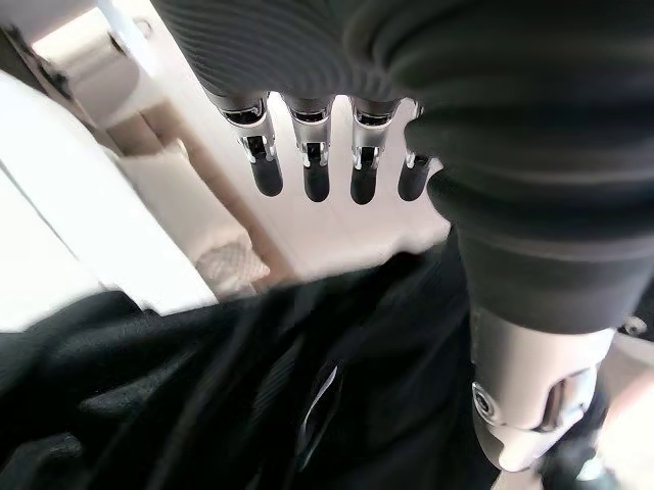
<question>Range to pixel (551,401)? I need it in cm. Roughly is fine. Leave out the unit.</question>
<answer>8</answer>
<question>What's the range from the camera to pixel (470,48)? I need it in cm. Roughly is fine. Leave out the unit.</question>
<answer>5</answer>
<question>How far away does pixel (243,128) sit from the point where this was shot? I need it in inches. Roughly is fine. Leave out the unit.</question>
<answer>5</answer>
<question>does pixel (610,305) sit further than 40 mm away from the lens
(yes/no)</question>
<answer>Yes</answer>
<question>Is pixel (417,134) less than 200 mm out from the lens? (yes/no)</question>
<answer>Yes</answer>
